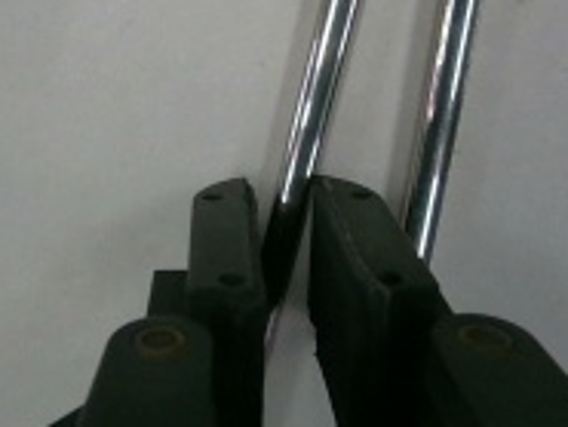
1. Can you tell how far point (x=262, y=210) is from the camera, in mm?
102 millimeters
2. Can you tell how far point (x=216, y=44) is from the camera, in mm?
106 millimeters
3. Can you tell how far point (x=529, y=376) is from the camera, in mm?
65 millimeters
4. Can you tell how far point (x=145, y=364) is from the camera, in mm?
63 millimeters
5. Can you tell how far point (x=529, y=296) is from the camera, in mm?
115 millimeters
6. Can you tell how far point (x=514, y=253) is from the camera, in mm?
114 millimeters
